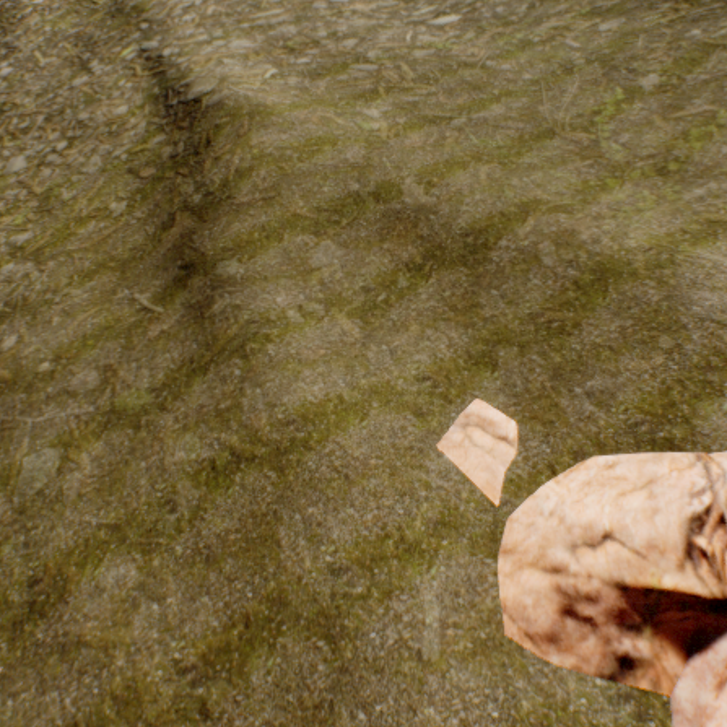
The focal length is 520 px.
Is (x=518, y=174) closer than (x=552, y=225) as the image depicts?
No

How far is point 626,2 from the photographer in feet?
62.9

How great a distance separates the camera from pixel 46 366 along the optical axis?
1556 cm

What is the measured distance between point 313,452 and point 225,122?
1400 centimetres

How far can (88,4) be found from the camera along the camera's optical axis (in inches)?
1278

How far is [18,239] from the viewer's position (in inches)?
787

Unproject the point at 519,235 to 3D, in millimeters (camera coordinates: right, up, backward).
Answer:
(4078, 3370, -12931)

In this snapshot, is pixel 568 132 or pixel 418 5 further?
pixel 418 5

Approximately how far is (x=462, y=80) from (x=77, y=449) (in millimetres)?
17744

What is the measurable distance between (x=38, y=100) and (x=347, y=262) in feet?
75.2

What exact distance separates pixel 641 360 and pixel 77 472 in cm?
1283

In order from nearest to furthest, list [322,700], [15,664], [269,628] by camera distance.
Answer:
[322,700] → [269,628] → [15,664]

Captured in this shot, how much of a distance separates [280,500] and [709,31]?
66.3 ft

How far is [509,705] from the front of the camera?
7.97m

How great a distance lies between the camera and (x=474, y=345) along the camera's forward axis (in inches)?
470

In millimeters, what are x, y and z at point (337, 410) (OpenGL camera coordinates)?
(-509, -941, -11430)

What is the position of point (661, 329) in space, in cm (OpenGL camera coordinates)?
(619, 74, -1033)

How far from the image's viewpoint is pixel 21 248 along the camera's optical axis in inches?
773

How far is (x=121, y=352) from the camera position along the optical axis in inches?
586

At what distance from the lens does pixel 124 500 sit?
12102 millimetres

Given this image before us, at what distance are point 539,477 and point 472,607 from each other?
2593 millimetres

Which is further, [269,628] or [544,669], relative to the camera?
[269,628]

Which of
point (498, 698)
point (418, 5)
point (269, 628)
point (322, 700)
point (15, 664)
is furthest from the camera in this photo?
point (418, 5)
